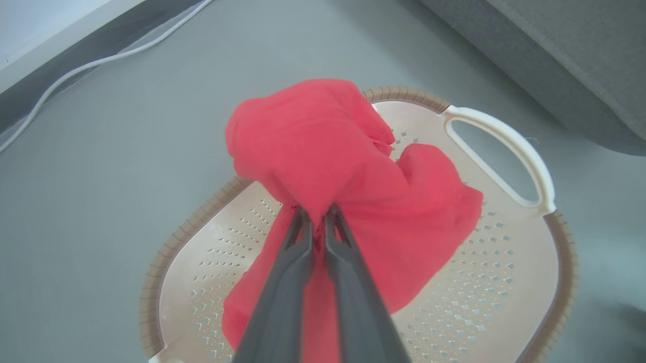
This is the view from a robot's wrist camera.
Does point (591, 296) sit beyond the 10 centimetres mark from the camera?
yes
Depth to point (209, 129), please. A rough figure will do. Reply in plain English.
37 centimetres or so.
For this image, determine the depth of point (243, 50). A rough figure will do. Reply in plain English.
Point (243, 50) sits about 35 centimetres away.
For this photo, is point (87, 288) or point (488, 71) closer to the camera? Reply in plain English.
Point (87, 288) sits closer.
How far back from the lens is point (80, 170)? A rough figure will do. Reply in plain English.
About 35 centimetres.
Range to point (71, 246)? A rough figure will do. Reply in plain English.
Depth: 32 centimetres.
